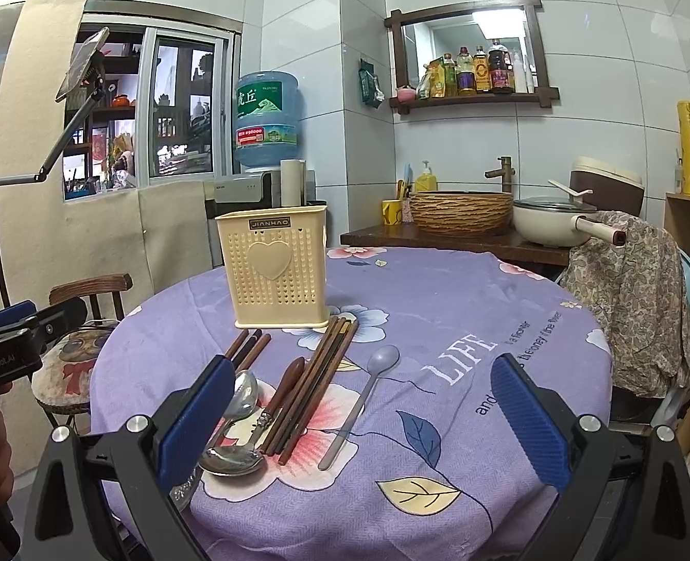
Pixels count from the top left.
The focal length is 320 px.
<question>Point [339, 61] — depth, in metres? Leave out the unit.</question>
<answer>1.033</answer>
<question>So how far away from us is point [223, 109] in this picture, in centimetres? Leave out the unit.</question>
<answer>121.1</answer>
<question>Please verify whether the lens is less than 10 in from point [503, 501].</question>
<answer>Yes.</answer>
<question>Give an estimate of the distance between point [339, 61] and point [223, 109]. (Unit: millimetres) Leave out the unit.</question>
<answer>567</answer>
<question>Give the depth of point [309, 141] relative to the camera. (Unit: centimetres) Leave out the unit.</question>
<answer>122.4</answer>
